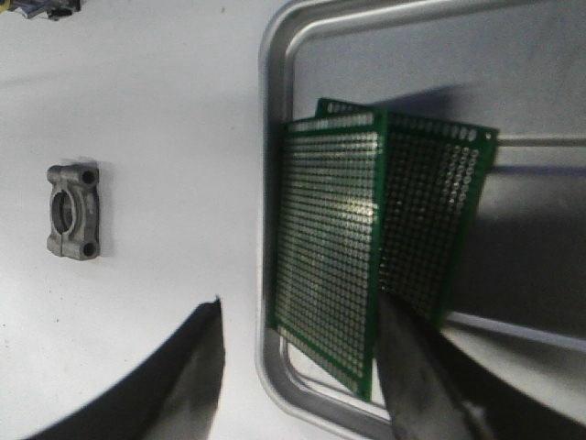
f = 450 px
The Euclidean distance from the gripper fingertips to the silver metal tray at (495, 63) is 8.9 cm.
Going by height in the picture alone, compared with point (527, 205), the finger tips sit lower.
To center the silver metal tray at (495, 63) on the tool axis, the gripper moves 5.2 cm to the right and 6.5 cm up.
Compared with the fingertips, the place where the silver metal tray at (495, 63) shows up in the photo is higher.
